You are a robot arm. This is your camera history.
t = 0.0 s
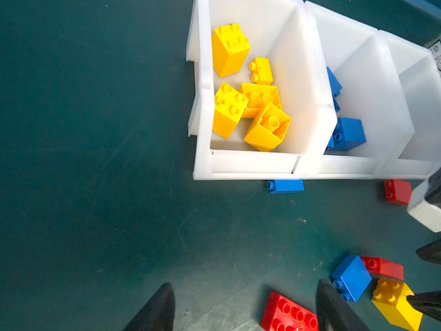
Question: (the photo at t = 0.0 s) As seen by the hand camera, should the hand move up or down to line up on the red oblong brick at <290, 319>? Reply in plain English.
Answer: Down, toward the red oblong brick at <290, 319>.

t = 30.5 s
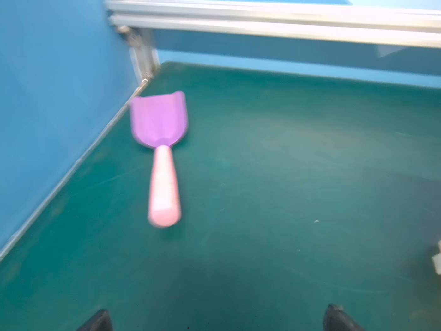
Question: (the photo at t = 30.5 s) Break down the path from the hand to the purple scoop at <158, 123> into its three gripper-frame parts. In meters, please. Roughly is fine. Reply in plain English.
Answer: You'd move 0.07 metres to the left, 0.04 metres up and 0.21 metres forward.

